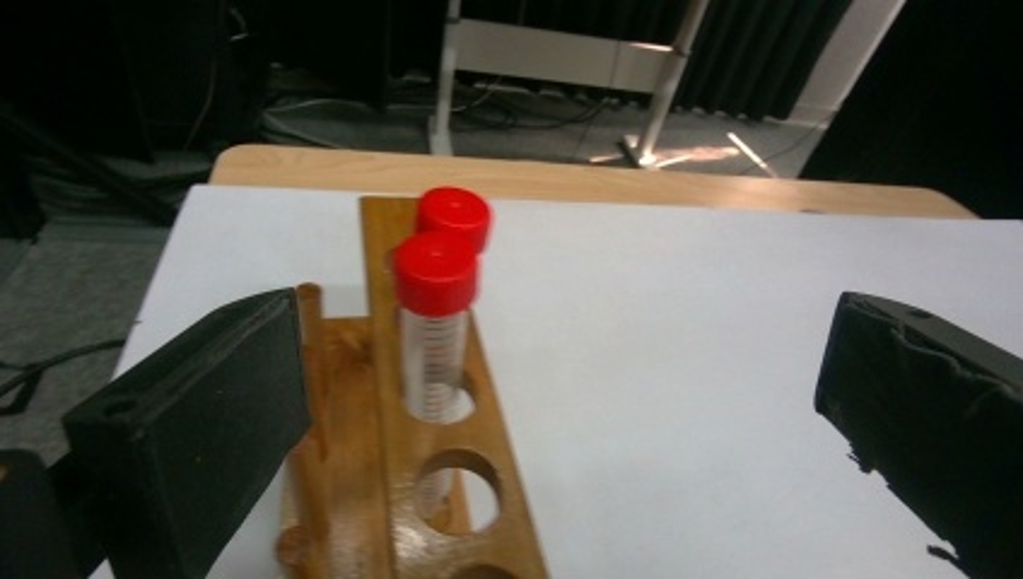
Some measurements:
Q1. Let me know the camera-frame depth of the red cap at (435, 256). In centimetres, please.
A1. 12.4

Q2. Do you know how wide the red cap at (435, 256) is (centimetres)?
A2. 1.8

